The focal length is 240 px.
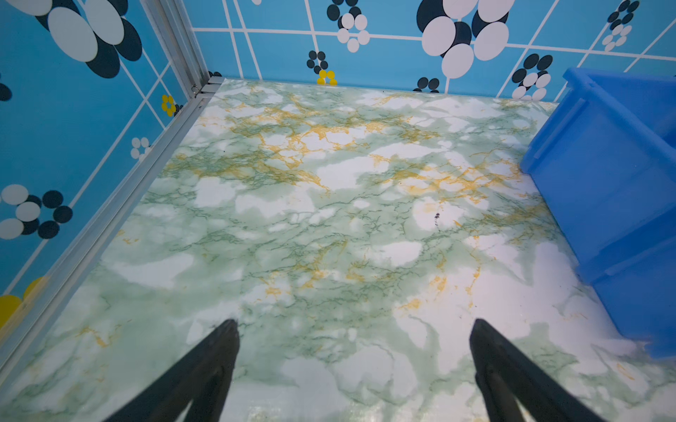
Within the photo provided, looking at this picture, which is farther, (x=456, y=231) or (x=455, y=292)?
(x=456, y=231)

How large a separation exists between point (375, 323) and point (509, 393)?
0.418 feet

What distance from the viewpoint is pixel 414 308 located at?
20.2 centimetres

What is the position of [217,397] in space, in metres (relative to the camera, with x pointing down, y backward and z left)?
(0.067, -0.084, 0.048)

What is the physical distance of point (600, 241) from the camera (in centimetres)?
21.5

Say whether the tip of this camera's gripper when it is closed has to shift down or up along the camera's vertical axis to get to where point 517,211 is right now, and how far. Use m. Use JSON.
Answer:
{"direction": "up", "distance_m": 0.034}

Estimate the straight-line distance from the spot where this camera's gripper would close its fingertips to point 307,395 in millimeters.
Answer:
108

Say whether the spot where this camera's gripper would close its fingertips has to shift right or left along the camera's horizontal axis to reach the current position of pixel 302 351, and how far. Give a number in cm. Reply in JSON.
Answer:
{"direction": "left", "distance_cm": 3.6}

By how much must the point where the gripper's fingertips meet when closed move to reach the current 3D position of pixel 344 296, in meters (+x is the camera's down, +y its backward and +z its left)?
(0.030, -0.110, 0.005)

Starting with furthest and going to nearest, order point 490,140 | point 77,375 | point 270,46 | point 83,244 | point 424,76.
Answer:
point 424,76 → point 270,46 → point 490,140 → point 83,244 → point 77,375

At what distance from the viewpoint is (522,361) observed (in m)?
0.070

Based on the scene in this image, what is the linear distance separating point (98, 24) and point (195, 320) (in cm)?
33.0

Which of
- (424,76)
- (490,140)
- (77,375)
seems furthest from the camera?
(424,76)

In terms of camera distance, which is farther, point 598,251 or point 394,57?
point 394,57

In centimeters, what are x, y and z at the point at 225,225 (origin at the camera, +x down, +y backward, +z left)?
(2.7, -23.6, 12.7)

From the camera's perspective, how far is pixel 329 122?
1.144 ft

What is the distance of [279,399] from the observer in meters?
0.161

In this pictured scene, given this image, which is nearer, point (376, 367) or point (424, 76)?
point (376, 367)

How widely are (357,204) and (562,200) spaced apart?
8.79 inches

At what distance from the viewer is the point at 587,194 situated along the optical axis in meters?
0.230

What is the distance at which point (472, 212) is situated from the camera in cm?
26.6

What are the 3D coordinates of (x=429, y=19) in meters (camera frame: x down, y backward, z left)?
(-0.267, -0.381, -0.123)

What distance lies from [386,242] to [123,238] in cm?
24.9

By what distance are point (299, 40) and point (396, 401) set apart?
460mm

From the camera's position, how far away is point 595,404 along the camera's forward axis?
0.557 ft

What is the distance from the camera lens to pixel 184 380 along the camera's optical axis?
2.69 inches

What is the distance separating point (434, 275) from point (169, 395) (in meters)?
0.202
